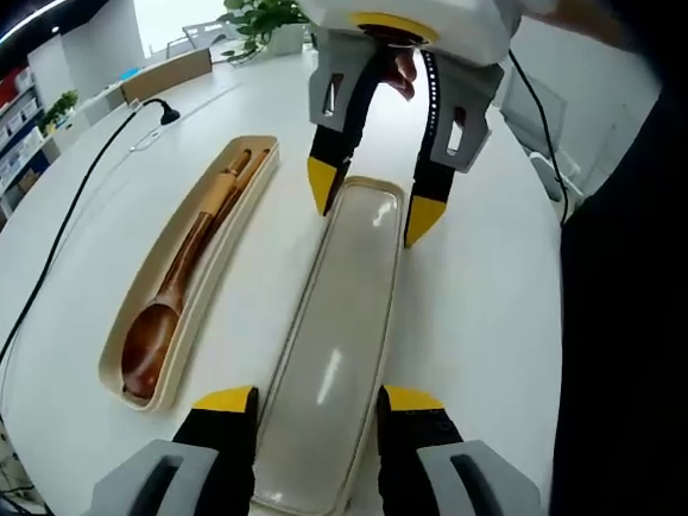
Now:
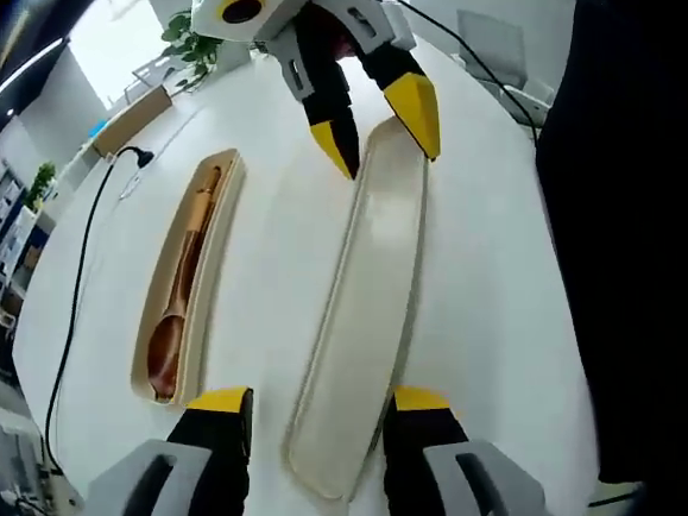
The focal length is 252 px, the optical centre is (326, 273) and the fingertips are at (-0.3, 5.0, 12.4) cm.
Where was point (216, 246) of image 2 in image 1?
[231, 240]
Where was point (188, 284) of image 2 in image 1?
[189, 273]
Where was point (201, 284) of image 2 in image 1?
[206, 280]
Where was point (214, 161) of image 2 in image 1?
[247, 143]
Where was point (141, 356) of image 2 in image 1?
[118, 339]
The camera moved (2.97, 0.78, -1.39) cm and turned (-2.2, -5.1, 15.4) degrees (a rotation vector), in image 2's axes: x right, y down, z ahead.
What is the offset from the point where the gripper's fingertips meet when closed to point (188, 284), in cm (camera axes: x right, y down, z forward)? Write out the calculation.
Same point in image 1: (189, 273)
Lens distortion: too large to triangulate
Depth by eye ≈ 17.1 cm
Right of the camera ≈ -10.6 cm
Down from the camera ≈ 0.9 cm
Offset = (right, down, depth) - fingertips = (-10.6, 0.9, 17.1) - (-0.3, 5.0, 12.4) = (-10.3, -4.1, 4.7) cm
If I closed now, would that point be between the fingertips? no
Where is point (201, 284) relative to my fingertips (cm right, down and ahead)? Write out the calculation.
Same point in image 1: (206, 280)
Lens distortion: too large to triangulate
Depth by eye ≈ 15.7 cm
Right of the camera ≈ -8.6 cm
Down from the camera ≈ 0.8 cm
Offset = (right, down, depth) - fingertips = (-8.6, 0.8, 15.7) - (-0.3, 5.0, 12.4) = (-8.3, -4.2, 3.3) cm
If I closed now, would that point be between the fingertips? no
